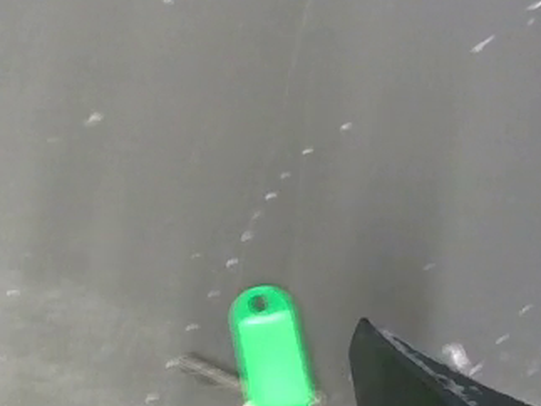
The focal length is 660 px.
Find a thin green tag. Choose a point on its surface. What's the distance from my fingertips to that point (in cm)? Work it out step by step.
Where the fingertips would meet: pixel (164, 338), depth ≈ 14.9 cm
Thin green tag: pixel (265, 319), depth ≈ 23.3 cm
Forward = object depth − fingertip depth = 23.3 − 14.9 = 8.4 cm
Right of the fingertips ≈ 3.4 cm
Down from the fingertips ≈ 0.5 cm
Straight-line distance = √(forward² + right² + down²) = √(8.4² + 3.4² + 0.5²) = 9.1 cm
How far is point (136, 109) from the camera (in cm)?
25.8
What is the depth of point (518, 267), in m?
0.21
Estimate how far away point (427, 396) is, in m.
0.11
